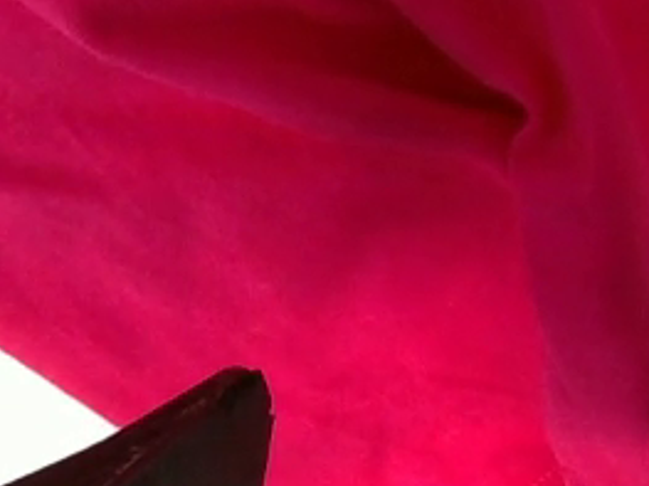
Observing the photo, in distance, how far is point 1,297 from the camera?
7.59 inches

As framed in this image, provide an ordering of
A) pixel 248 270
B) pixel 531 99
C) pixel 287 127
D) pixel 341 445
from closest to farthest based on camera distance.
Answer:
pixel 531 99, pixel 287 127, pixel 248 270, pixel 341 445

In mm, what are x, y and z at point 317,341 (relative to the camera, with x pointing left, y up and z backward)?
(1, -19, -187)

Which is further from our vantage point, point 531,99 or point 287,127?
point 287,127

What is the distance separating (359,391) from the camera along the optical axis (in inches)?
7.67

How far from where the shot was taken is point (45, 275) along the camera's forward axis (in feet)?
0.621

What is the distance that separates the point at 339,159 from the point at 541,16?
45 millimetres

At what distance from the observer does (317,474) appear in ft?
0.705

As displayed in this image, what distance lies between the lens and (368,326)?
18.2cm

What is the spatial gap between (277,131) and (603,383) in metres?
0.067

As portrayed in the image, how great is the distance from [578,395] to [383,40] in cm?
6.6

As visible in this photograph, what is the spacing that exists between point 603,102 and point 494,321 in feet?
0.178

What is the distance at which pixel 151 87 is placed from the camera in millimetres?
159

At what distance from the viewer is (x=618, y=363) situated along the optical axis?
0.151 meters

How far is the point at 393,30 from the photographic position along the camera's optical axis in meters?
0.140

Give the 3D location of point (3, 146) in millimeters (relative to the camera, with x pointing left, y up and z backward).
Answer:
(52, 16, -173)

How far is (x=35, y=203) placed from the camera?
0.588ft

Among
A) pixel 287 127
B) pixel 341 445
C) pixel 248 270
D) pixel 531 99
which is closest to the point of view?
pixel 531 99

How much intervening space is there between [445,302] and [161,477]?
0.079 meters

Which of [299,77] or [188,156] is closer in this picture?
[299,77]

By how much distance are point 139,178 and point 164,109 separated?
0.051 feet

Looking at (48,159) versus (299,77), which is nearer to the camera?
(299,77)

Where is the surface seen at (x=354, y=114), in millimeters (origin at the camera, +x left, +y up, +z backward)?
(-5, 19, -146)
